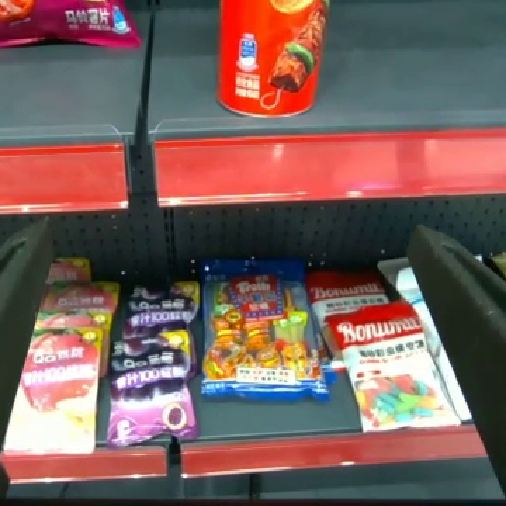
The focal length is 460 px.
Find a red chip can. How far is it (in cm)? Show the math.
Location: (273, 58)
Opposite edges: (219, 58), (321, 58)
Apparent span = 321 - 219 = 102 px
Actual span: about 6.2 cm
Depth = focal length * actual span / apparent span = 460 * 6.2 / 102 = 28.0 cm
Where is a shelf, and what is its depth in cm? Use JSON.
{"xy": [425, 78], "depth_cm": 32.7}
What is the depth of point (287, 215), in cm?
70.1
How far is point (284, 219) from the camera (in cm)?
70.4
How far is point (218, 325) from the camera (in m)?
0.646
